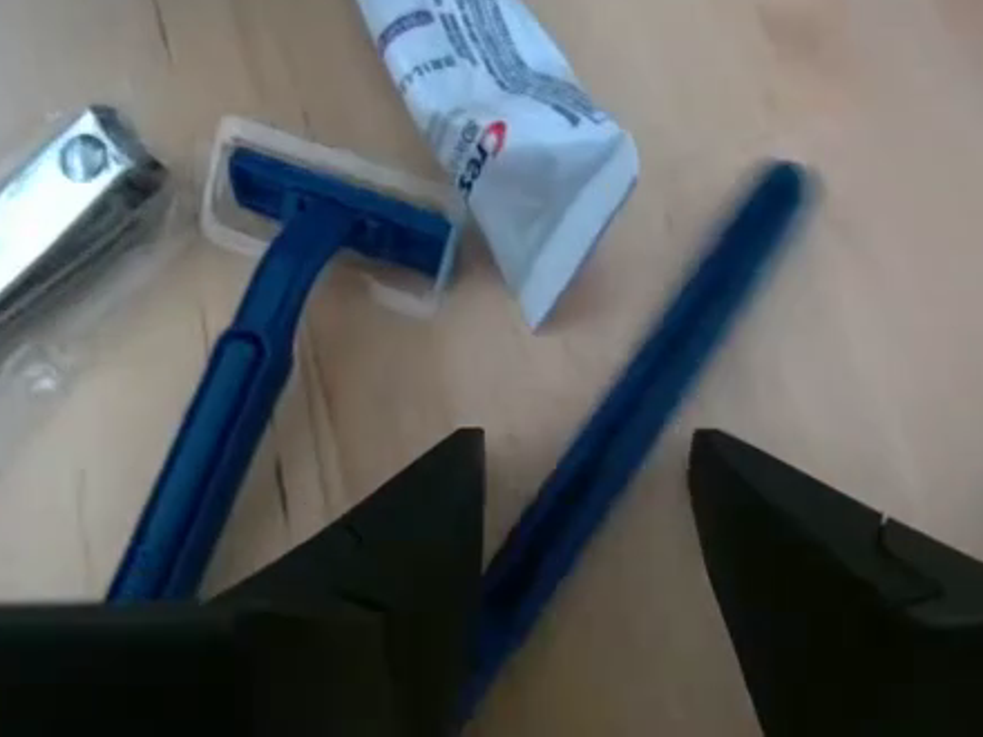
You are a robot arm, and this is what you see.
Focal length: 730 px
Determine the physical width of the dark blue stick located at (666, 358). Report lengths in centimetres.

Roughly 1.0 centimetres.

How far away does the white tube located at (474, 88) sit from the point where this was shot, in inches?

Roughly 4.2 inches.

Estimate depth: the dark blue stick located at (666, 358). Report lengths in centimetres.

Roughly 11.6 centimetres.

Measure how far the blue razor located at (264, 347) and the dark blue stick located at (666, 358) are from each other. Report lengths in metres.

Roughly 0.061 metres.

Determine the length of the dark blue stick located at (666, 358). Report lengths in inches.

Roughly 3.7 inches.

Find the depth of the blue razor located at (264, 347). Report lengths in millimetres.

Roughly 105 millimetres.

